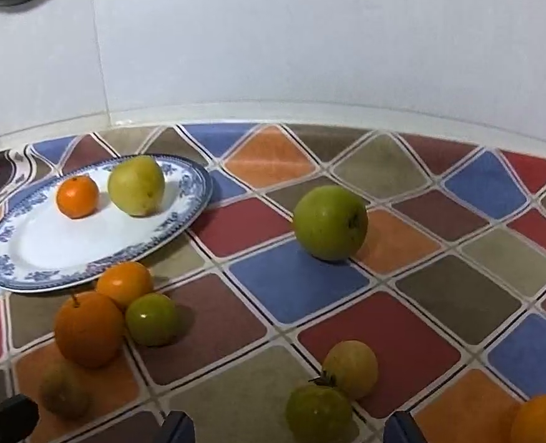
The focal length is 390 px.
Question: What's the length of the vector from pixel (421,383) to pixel (520,125) in cm? Digits only.
Answer: 33.0

Question: What is the depth value of pixel (421,383) in cm? Digits only.
Answer: 17.1

Question: distance camera pixel (520,125)
Report lengths in cm. Digits only.
Answer: 35.2

Question: Can you tell if pixel (466,90) is more than 60 centimetres away from the camera? Answer yes or no.
Answer: no

Question: How far does pixel (37,309) lie from the point of view of this shot in cm? Digits only.
Answer: 22.6

Question: pixel (288,337) further from lens than pixel (131,434)
Answer yes or no.
Answer: yes

Question: Does the gap between the lens and pixel (377,277) exceed 10 centimetres? Answer yes or no.
Answer: yes

